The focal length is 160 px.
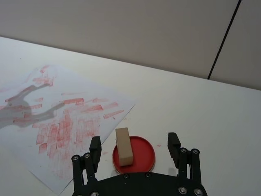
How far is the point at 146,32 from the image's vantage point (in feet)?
1.239

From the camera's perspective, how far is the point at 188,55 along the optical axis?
376 mm

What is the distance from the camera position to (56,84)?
0.375 m

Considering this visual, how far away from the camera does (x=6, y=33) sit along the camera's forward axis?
0.562 metres

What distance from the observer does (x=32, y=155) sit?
0.250m

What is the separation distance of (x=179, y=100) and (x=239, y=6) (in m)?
0.197

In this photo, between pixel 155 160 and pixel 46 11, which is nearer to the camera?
pixel 155 160

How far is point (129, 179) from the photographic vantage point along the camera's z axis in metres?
0.108

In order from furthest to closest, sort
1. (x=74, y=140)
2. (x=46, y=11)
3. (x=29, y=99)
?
(x=46, y=11)
(x=29, y=99)
(x=74, y=140)

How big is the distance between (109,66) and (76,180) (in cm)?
33.9

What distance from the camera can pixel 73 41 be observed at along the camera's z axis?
0.477m

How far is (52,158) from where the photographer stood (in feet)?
0.810

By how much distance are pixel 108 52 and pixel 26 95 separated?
234 millimetres

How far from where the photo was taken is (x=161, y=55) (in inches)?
15.84

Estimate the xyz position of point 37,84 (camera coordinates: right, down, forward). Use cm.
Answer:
(-21.5, -3.3, 37.5)

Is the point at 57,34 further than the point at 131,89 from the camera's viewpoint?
Yes

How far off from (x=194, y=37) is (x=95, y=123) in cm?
27.4

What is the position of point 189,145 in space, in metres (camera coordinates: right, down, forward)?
(0.098, 0.078, 0.264)

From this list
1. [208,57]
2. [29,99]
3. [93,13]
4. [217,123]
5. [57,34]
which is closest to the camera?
[217,123]

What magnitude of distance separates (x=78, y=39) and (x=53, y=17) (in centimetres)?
9.0

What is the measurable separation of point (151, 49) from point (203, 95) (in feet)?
0.551

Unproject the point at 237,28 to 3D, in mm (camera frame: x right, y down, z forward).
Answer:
(205, -132, 302)

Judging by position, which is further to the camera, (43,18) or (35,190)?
(43,18)
